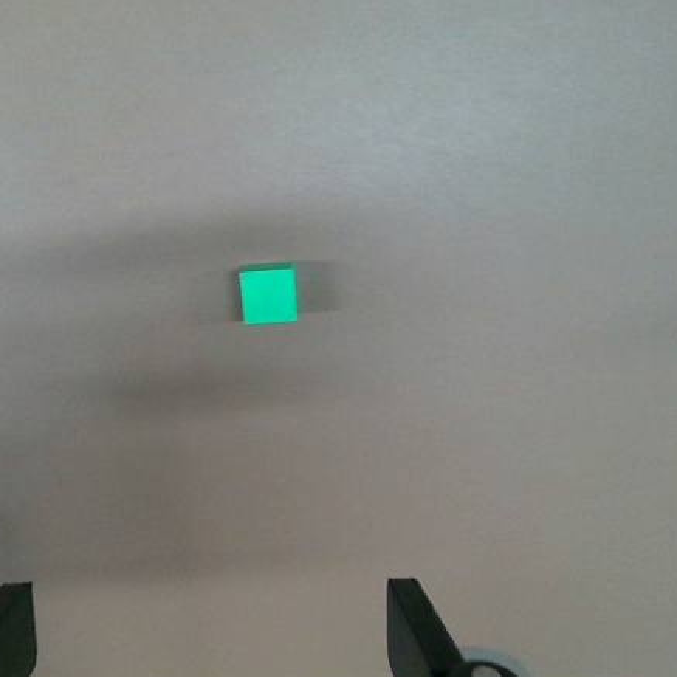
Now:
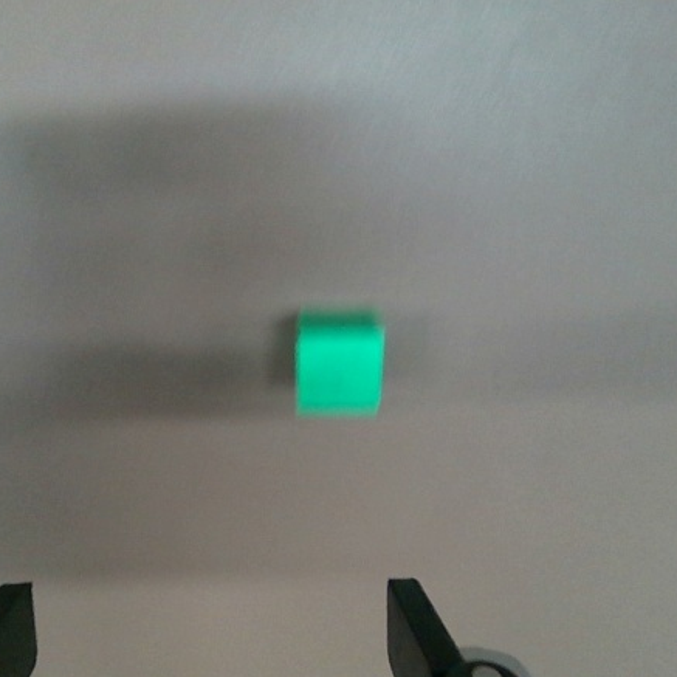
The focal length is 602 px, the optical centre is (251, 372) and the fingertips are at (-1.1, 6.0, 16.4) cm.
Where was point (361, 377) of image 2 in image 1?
[282, 292]
